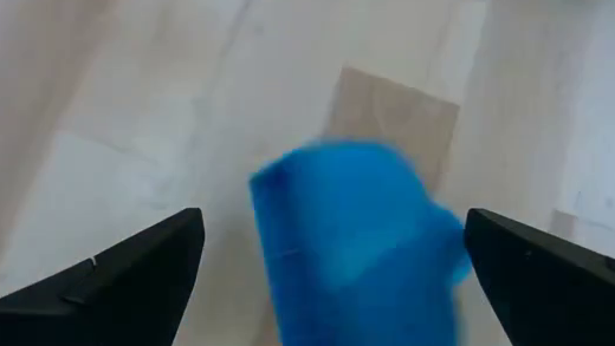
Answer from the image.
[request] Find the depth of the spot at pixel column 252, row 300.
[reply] around 13.1 centimetres
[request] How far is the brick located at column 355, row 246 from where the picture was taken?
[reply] around 10.5 centimetres
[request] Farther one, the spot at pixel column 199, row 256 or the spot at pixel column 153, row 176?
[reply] the spot at pixel column 153, row 176
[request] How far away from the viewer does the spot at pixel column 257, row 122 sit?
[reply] around 13.8 centimetres
